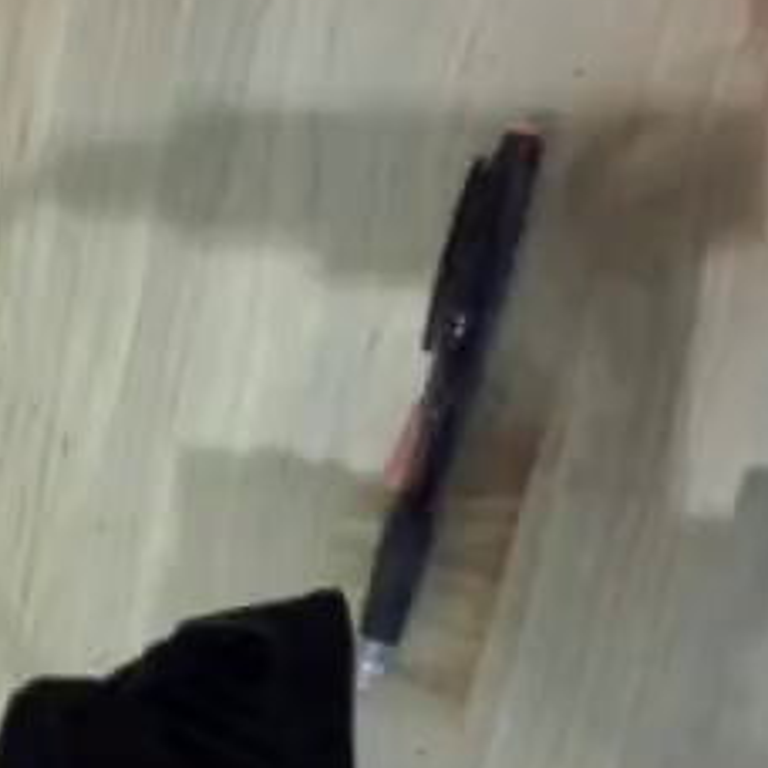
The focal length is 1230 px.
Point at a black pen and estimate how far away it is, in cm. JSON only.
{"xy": [439, 375], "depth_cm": 30.0}
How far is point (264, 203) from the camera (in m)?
0.30
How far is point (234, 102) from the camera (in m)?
0.30
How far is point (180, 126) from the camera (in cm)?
29.8
